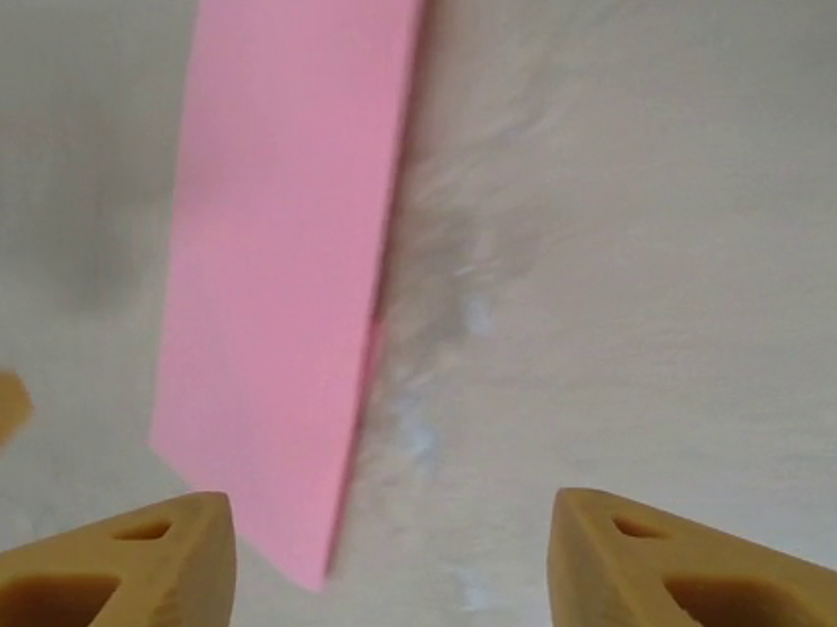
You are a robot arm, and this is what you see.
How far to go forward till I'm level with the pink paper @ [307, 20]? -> The pink paper @ [307, 20] is 6 in ahead.
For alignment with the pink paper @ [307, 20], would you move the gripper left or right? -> Left.
